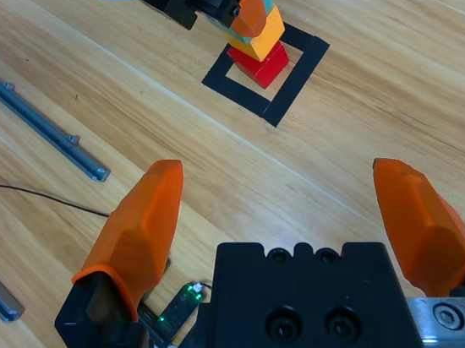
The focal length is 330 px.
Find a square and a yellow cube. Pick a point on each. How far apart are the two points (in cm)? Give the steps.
Square: at (271, 111), depth ≈ 34.5 cm
Yellow cube: at (260, 44), depth ≈ 28.8 cm
Offset in the image plane ≈ 5.2 cm
Depth offset = 34.5 - 28.8 = 5.7 cm
Distance = sqrt(offset in the image plane^2 + depth offset^2) = sqrt(5.2^2 + 5.7^2) = 7.7 cm
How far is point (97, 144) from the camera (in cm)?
39.0
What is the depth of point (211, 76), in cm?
36.8
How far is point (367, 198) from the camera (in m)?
0.310
